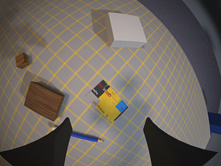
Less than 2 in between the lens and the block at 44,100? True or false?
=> False
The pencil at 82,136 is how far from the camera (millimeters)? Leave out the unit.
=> 173
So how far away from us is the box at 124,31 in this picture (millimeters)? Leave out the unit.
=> 187
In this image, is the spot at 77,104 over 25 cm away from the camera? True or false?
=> False
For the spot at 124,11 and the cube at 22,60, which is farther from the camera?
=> spot at 124,11
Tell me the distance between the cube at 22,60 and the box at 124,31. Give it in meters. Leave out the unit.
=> 0.231
